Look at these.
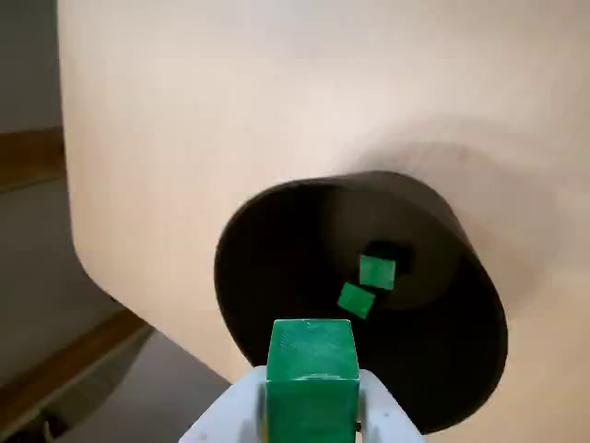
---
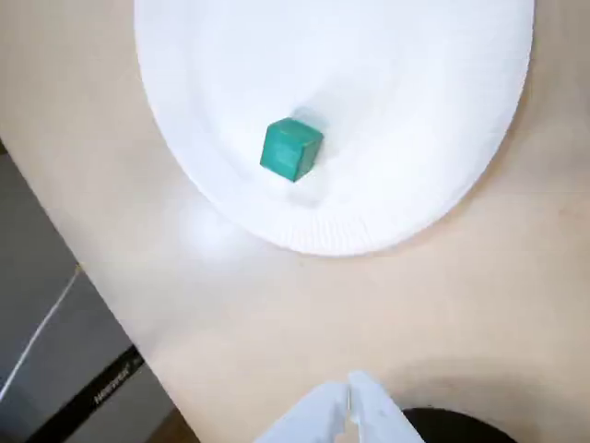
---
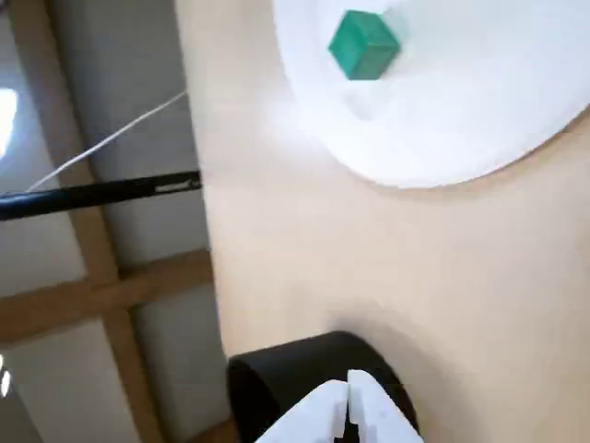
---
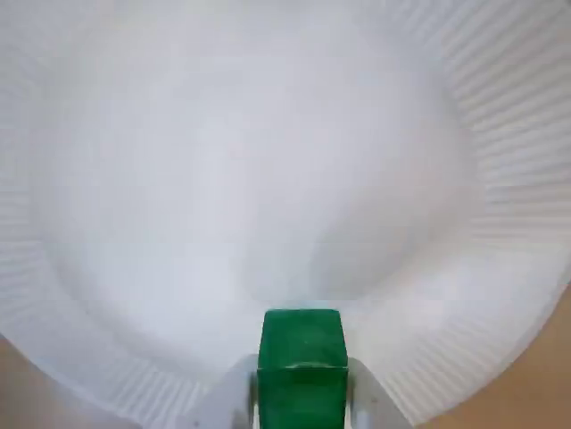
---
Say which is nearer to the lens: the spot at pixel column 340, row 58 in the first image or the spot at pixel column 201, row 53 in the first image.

The spot at pixel column 340, row 58 in the first image is nearer.

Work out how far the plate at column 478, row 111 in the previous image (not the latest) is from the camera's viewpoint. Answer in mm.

132mm, roughly.

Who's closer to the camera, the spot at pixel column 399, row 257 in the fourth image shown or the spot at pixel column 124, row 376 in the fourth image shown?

The spot at pixel column 399, row 257 in the fourth image shown is closest.

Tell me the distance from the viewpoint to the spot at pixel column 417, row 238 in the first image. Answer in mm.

217mm, roughly.

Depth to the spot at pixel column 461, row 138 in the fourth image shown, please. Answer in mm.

It's about 93mm away.

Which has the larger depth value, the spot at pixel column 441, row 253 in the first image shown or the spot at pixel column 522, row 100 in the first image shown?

My answer is the spot at pixel column 441, row 253 in the first image shown.

